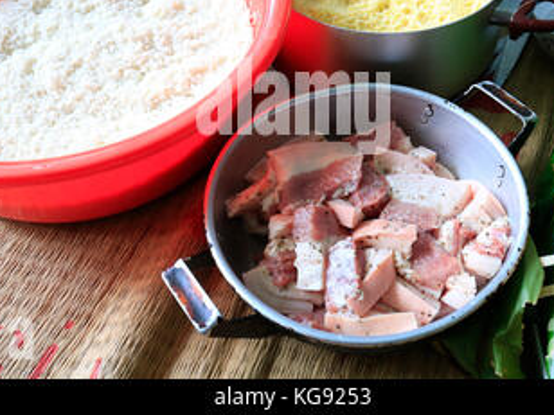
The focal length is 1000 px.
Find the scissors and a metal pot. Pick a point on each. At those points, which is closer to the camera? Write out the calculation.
Scissors: pixel (518, 44), depth ≈ 94.9 cm
Metal pot: pixel (423, 130), depth ≈ 83.4 cm
Comparison: 83.4 < 94.9
Answer: metal pot
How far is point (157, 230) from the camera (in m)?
0.825
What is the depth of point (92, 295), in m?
0.788
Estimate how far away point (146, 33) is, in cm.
87.1
